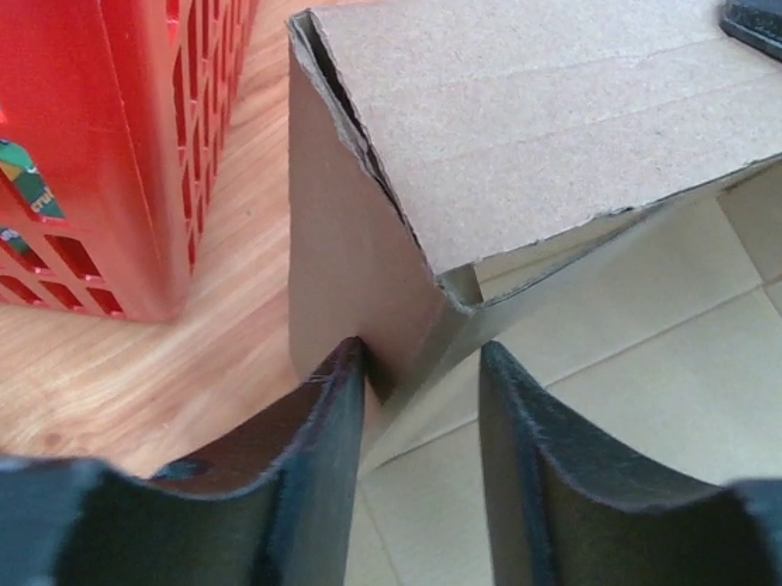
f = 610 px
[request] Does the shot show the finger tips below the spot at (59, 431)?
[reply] no
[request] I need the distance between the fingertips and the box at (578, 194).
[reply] around 7 cm
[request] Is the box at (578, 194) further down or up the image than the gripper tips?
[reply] up
